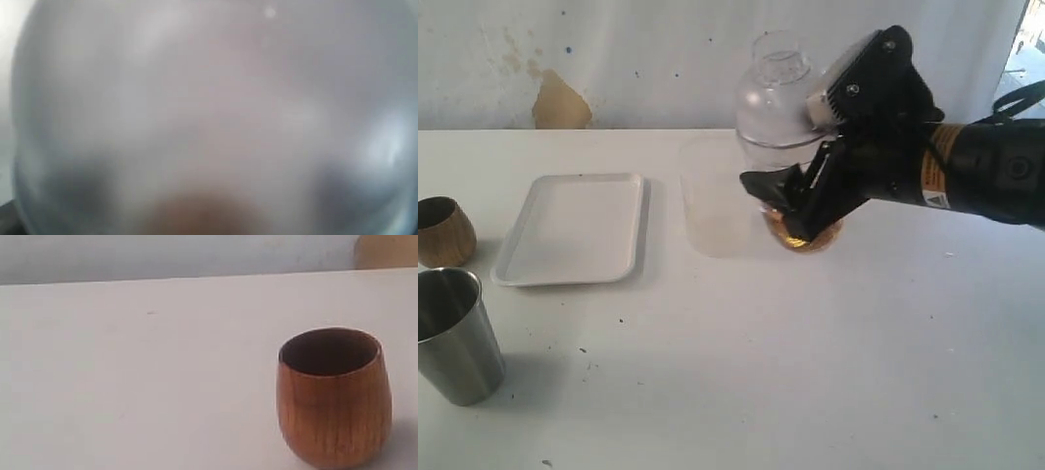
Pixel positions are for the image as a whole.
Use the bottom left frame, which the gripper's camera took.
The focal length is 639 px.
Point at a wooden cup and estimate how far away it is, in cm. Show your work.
Pixel: (330, 398)
Endpoints: (276, 399), (391, 399)
Apparent size = 391 - 276 = 115 px
Physical size ≈ 7.2 cm
Depth = focal length · physical size / apparent size = 639 · 7.2 / 115 = 40.0 cm
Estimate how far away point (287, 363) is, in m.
0.416
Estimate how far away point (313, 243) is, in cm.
75.0
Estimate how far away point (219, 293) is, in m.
0.708
